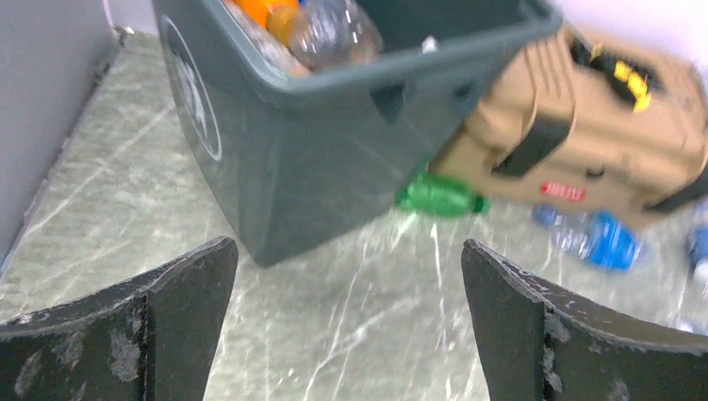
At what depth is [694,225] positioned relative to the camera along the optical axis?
2.519ft

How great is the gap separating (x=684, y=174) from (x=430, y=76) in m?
0.484

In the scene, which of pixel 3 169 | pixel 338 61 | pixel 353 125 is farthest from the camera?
pixel 3 169

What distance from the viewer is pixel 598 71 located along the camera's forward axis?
1.769 ft

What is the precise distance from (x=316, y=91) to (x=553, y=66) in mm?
429

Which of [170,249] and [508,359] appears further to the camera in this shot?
[170,249]

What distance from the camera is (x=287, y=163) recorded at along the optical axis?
0.288 m

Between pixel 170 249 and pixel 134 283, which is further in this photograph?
pixel 170 249

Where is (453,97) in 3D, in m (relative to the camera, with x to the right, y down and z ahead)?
(0.081, -0.084, 0.328)

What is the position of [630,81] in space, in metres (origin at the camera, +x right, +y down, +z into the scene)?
(0.350, -0.151, 0.500)

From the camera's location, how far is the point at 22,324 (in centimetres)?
6.9

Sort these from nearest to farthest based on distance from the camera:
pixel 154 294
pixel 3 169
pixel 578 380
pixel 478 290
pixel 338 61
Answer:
pixel 578 380, pixel 154 294, pixel 478 290, pixel 338 61, pixel 3 169

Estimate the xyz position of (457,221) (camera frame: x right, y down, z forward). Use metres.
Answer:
(0.160, 0.032, 0.625)

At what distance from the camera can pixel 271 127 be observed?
0.820ft

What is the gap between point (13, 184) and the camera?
456 millimetres

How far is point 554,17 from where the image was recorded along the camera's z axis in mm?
317

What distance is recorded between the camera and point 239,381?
0.440m

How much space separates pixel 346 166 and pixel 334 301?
227 millimetres

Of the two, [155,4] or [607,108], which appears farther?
[607,108]

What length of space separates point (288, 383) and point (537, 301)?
16.57 inches

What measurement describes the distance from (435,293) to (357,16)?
0.371m

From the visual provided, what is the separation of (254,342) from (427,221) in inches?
11.70

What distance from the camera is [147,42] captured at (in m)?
0.651
